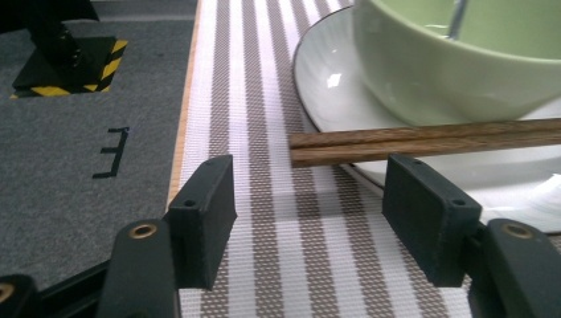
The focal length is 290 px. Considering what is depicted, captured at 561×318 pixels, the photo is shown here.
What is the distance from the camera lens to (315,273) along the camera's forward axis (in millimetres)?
126

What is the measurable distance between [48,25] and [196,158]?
1266 mm

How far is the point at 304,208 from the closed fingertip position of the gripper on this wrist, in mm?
35

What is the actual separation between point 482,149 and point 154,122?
999 millimetres

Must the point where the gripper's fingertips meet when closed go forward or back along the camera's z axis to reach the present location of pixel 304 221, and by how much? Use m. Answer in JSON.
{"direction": "forward", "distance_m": 0.026}

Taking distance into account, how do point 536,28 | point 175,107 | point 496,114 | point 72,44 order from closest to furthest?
point 496,114
point 536,28
point 175,107
point 72,44

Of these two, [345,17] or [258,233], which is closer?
[258,233]

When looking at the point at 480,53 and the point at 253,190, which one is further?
the point at 253,190

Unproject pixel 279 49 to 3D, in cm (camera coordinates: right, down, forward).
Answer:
(-0.1, -8.4, 22.1)

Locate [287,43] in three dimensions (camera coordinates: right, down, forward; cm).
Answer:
(0.5, -9.2, 22.7)

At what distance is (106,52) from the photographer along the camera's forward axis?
1179 mm

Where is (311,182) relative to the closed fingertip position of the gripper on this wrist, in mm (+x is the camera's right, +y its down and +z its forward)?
(7, 5, 39)

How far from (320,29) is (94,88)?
1.143m

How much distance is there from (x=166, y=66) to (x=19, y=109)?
1.691 ft

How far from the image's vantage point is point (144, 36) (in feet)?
4.157

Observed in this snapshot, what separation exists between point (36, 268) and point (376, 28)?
2.997ft

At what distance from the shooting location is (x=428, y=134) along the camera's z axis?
114 millimetres

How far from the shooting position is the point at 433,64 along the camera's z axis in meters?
0.111

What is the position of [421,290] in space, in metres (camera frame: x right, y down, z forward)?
(0.060, 0.057, 0.123)

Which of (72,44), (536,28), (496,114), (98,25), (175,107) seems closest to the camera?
(496,114)

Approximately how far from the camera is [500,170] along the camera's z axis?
0.153 meters

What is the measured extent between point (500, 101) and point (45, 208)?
1.006 m

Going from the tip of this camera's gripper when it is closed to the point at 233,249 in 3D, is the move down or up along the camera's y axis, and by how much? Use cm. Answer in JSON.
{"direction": "down", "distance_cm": 3.4}

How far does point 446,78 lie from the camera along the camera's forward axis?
114mm

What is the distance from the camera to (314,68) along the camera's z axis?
17.9 cm

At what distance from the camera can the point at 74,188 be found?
819 mm

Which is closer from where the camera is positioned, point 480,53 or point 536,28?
point 480,53
